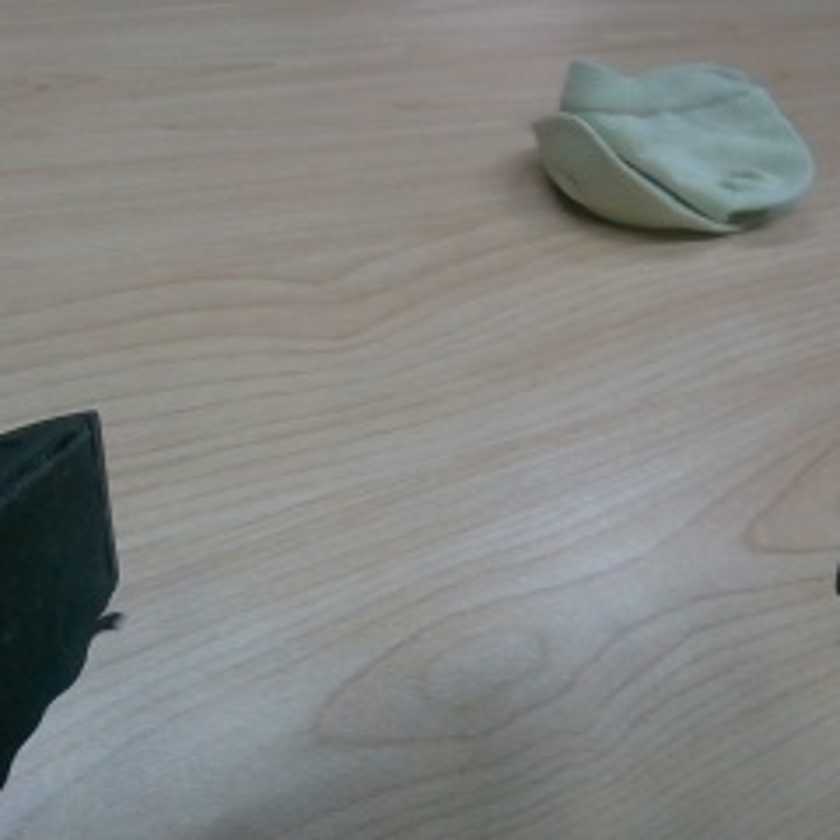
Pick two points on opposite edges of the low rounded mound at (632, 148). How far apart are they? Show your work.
Actual size: about 9.5 cm
Edges: (537, 148), (806, 148)
Size in the image = 806 - 537 = 269 px
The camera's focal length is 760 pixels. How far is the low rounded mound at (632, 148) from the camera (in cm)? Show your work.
Distance = focal length * actual size / size in the image = 760 * 9.5 / 269 = 26.8 cm
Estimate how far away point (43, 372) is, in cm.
18.1
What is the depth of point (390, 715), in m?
0.127
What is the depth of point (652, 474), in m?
0.173
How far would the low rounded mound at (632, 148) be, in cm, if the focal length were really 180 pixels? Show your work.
Distance = focal length * actual size / size in the image = 180 * 9.5 / 269 = 6.4 cm
